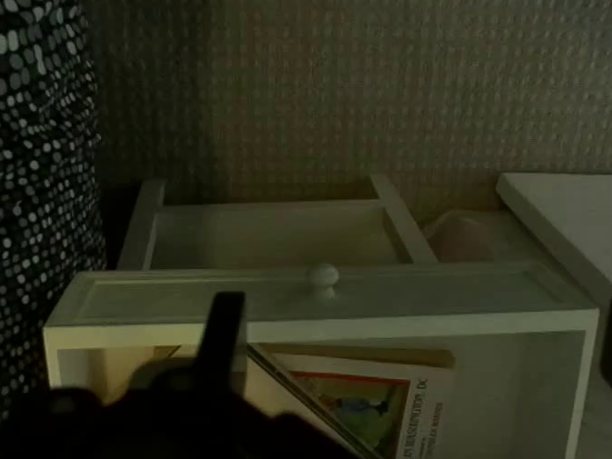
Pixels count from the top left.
Does the surface at column 26, row 8 appear deeper in the image than the surface at column 168, row 180?

No.

Does the surface at column 312, row 304 appear deeper in the image than the surface at column 563, row 10?

No.

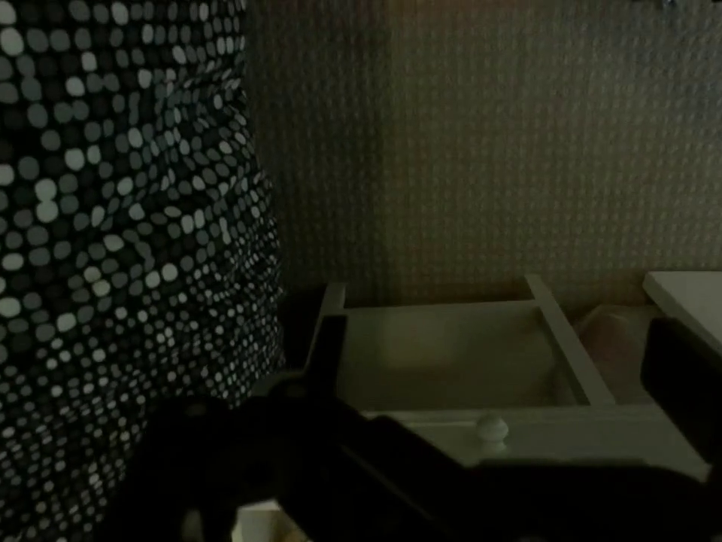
Does the surface at column 481, row 310 appear deeper in the image than the surface at column 241, row 242?

Yes.

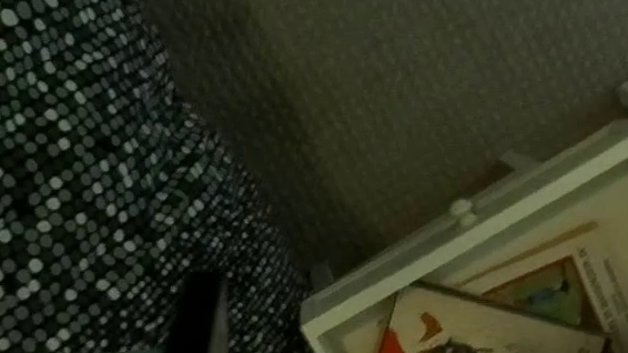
Does the surface at column 261, row 145 appear deeper in the image than the surface at column 454, row 292?

Yes.

